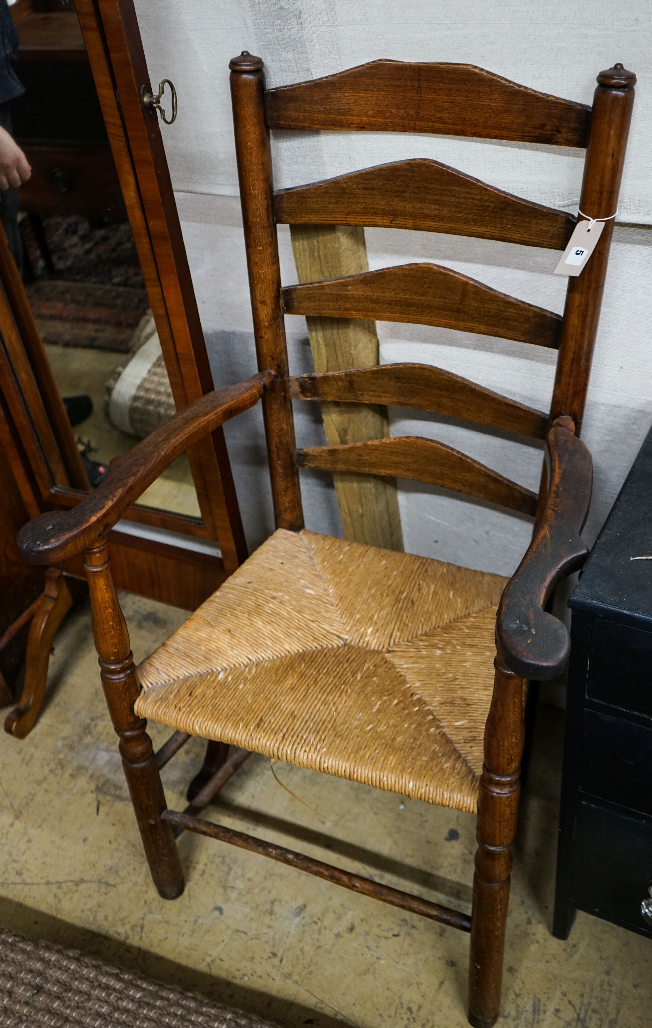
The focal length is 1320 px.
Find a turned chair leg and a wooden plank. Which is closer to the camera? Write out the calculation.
Turned chair leg: at (131, 725), depth ≈ 178.8 cm
Wooden plank: at (337, 355), depth ≈ 197.2 cm
Compare the depths: 178.8 < 197.2
Closer: turned chair leg
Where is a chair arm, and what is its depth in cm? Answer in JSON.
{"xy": [547, 563], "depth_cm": 149.6}
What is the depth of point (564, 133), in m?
1.590
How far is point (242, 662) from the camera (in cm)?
179.1
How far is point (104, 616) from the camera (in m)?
1.709
